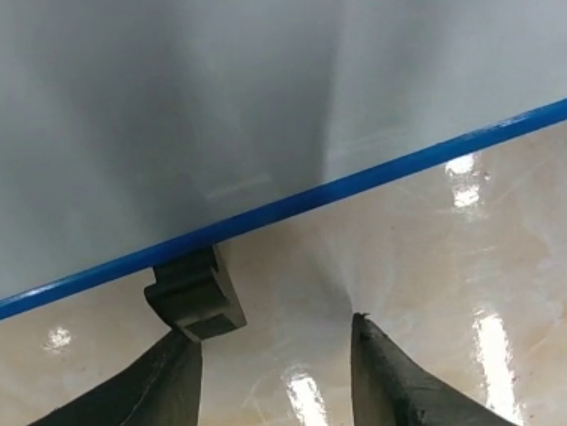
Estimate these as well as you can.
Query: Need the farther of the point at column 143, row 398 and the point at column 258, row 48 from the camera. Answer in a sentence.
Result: Between the point at column 143, row 398 and the point at column 258, row 48, the greater distance from the camera belongs to the point at column 258, row 48.
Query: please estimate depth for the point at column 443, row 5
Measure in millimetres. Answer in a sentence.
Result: From the viewpoint of this photo, the point at column 443, row 5 is 124 mm away.
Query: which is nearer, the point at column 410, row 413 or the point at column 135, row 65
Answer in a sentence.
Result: In the depth comparison of the point at column 410, row 413 and the point at column 135, row 65, the closer one is the point at column 410, row 413.
